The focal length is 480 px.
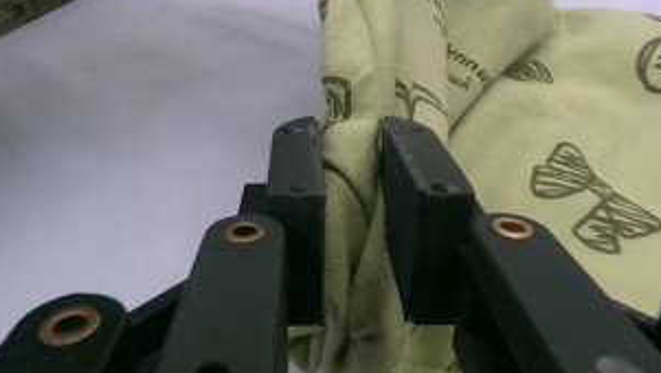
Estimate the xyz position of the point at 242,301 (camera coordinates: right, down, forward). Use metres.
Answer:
(-0.011, 0.014, 0.060)

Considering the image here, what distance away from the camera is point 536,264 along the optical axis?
68 millimetres

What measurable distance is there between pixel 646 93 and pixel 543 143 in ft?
0.191

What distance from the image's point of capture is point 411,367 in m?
0.125

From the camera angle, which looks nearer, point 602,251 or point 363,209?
point 363,209

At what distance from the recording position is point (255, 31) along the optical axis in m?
0.272

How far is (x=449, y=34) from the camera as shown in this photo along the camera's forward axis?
191 mm

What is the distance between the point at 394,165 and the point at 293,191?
0.025 metres

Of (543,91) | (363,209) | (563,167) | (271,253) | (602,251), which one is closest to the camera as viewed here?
(271,253)

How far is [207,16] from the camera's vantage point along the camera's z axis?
0.950ft

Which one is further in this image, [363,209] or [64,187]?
[64,187]

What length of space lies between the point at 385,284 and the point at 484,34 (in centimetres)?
13.7

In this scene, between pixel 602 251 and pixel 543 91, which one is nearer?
pixel 602 251

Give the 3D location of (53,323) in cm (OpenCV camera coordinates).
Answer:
(-3.4, 1.7, 5.9)

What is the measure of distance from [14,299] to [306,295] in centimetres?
13.6

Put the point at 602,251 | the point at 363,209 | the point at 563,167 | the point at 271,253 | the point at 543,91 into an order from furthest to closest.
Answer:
the point at 543,91
the point at 563,167
the point at 602,251
the point at 363,209
the point at 271,253

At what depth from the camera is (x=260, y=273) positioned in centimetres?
6.5

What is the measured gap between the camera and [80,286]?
6.54 inches

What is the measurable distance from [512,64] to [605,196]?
0.253 ft

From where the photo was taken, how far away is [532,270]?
6.6 centimetres

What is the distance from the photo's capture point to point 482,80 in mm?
199

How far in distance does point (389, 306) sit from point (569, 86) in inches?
6.29

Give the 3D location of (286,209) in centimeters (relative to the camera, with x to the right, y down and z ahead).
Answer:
(-0.7, 0.4, 8.0)
